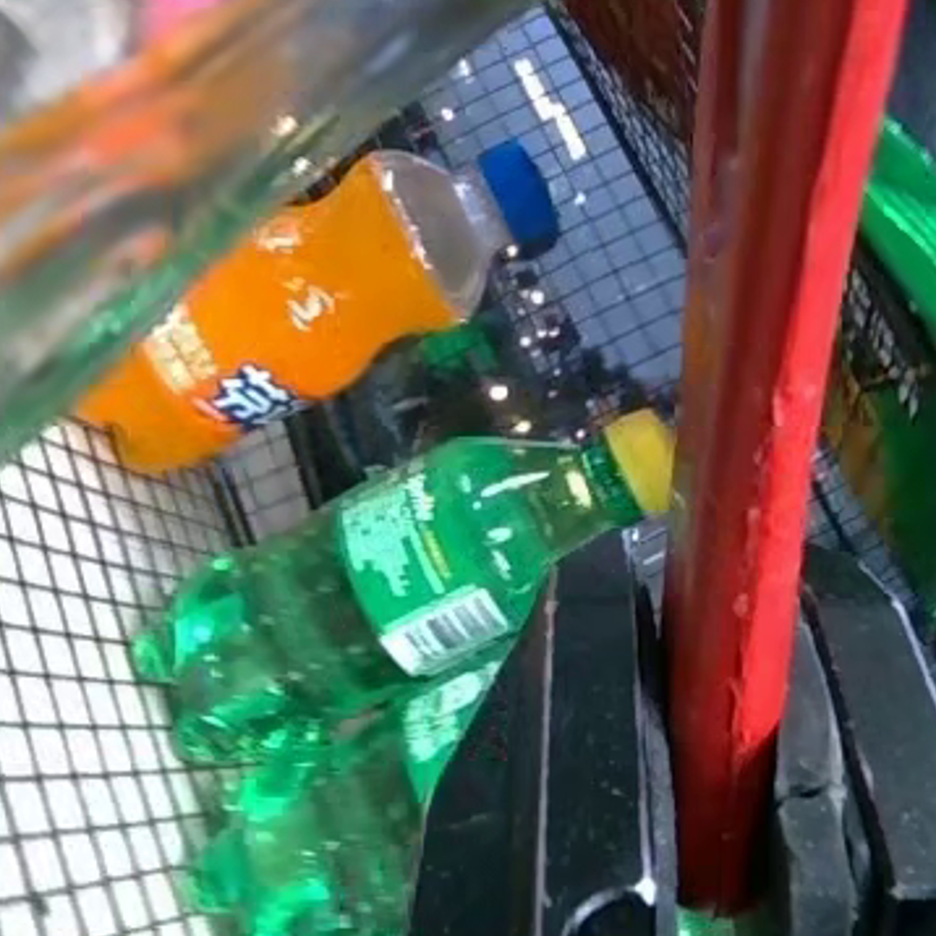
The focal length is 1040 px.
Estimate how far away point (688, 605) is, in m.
0.065
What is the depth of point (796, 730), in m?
0.068
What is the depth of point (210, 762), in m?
0.285
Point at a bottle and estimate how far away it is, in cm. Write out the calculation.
Pixel: (367, 265)
Opposite edges: (114, 432), (531, 162)
Size in pixels = √((531 − 114)² + (432 − 162)²) = 497 px
True size ≈ 15.1 cm
Distance from the camera = focal length × true size ÷ size in pixels = 1040 × 15.1 ÷ 497 = 31.6 cm
